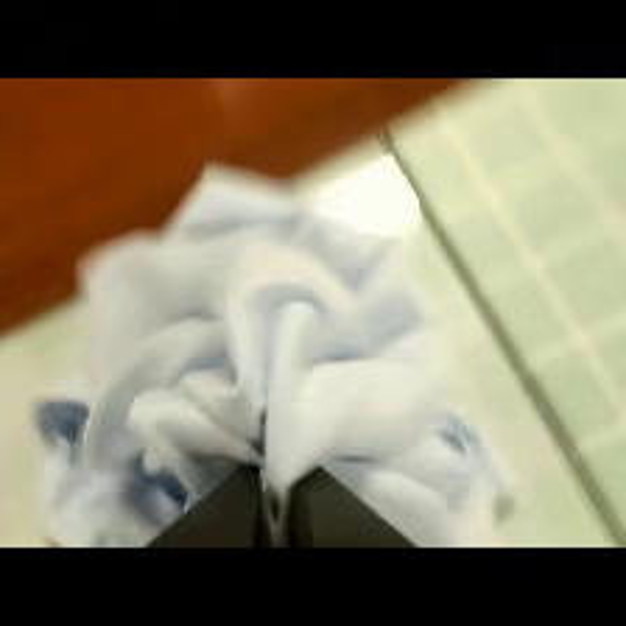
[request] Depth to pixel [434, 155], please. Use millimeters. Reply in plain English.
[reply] The camera sees pixel [434, 155] at a depth of 437 millimeters.
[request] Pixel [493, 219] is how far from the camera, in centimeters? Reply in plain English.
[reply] Looking through the camera, pixel [493, 219] is about 40.8 centimeters away.
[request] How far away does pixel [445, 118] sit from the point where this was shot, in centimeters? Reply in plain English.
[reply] Looking through the camera, pixel [445, 118] is about 44.5 centimeters away.
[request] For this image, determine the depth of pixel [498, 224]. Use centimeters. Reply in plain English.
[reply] The distance between the lens and pixel [498, 224] is 40.6 centimeters.
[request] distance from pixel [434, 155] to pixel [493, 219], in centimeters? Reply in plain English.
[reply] The direct distance between pixel [434, 155] and pixel [493, 219] works out to 6.5 centimeters.
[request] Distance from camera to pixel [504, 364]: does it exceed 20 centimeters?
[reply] Yes.
